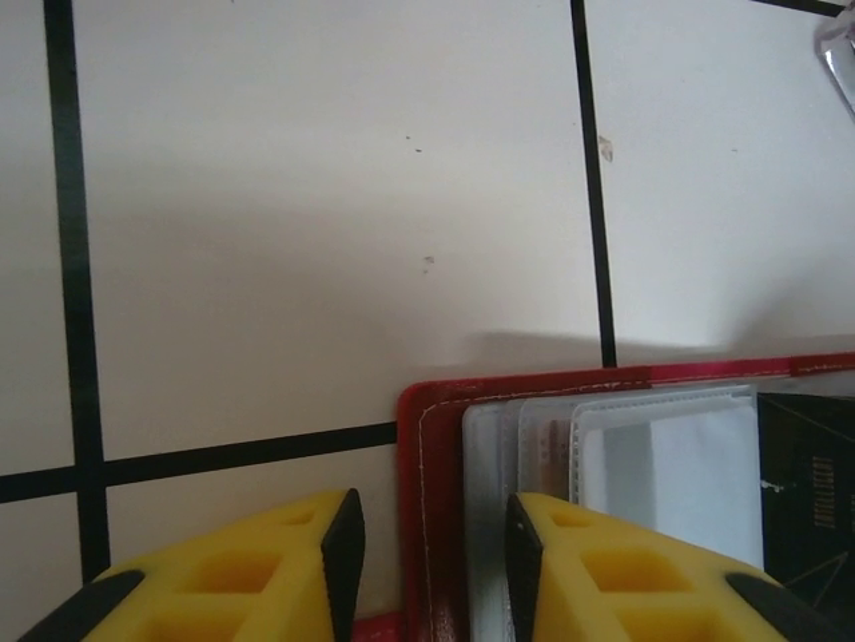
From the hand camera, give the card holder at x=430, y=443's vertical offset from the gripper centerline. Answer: up by 1.0cm
